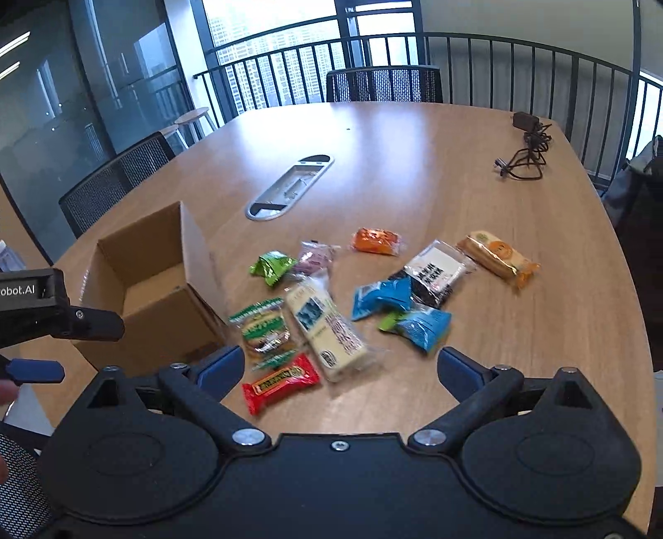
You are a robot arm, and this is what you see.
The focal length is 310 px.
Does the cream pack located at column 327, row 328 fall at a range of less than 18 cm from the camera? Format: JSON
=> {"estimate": false}
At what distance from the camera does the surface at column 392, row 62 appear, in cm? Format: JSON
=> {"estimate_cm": 148.3}
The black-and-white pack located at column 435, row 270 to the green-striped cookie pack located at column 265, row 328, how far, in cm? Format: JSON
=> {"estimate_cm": 19.4}
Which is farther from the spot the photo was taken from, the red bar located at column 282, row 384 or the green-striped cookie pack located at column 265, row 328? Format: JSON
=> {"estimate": "green-striped cookie pack"}
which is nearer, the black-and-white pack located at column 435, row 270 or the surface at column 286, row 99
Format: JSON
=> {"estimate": "black-and-white pack located at column 435, row 270"}
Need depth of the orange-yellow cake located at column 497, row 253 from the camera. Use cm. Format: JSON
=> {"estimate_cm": 33.2}
